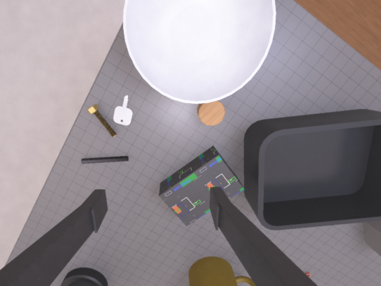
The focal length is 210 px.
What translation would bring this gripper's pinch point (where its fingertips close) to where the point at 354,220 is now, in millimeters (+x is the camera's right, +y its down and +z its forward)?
(265, 83, 214)

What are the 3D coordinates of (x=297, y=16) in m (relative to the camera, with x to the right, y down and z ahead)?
(0.145, -0.174, 0.305)

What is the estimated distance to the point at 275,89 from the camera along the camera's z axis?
1.095 feet

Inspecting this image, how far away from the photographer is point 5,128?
919mm

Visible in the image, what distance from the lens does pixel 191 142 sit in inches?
13.72

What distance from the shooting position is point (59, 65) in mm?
861

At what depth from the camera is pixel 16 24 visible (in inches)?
31.49

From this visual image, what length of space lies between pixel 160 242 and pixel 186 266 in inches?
3.14

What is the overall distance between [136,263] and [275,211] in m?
0.284

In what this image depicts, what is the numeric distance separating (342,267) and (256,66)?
45.5 cm

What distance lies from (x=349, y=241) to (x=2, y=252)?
160.0cm

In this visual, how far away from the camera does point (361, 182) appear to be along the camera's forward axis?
1.294ft

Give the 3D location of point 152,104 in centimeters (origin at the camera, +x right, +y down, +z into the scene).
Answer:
(-5.9, -5.9, 32.4)

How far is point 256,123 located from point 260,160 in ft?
0.230

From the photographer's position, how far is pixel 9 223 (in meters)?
1.073

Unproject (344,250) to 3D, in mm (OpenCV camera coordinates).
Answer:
(301, 211, 445)

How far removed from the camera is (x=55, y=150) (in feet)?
3.189

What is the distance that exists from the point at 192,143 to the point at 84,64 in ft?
2.519

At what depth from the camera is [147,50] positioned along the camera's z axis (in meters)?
0.279
